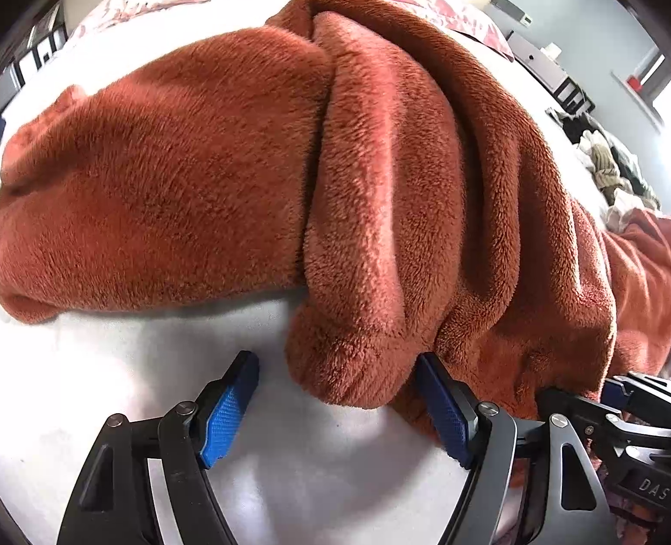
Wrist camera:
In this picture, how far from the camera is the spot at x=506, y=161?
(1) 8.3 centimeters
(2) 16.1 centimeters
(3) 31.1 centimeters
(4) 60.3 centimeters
(1) 8.3 centimeters

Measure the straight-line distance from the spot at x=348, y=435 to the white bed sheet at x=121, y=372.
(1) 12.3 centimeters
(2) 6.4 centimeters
(1) 12.3 centimeters

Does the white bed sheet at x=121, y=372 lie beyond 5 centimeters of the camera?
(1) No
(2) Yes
(2) Yes

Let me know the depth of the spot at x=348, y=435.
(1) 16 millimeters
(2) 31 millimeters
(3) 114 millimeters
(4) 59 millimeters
(3) 114 millimeters

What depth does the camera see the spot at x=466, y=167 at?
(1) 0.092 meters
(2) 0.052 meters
(1) 0.092 meters

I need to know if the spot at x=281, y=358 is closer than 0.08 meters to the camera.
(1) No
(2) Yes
(1) No

